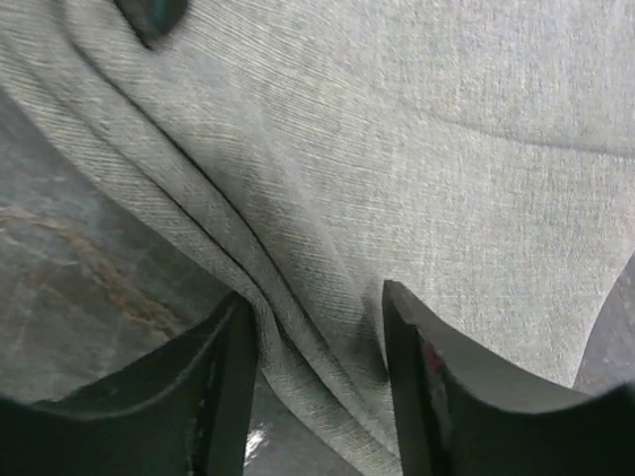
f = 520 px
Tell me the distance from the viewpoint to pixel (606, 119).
25.3 centimetres.
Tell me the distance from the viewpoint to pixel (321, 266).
13.9 centimetres.
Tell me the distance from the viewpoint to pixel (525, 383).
7.7 centimetres.
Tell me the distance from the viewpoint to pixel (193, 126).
12.0 centimetres.
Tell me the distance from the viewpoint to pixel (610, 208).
23.9 centimetres.
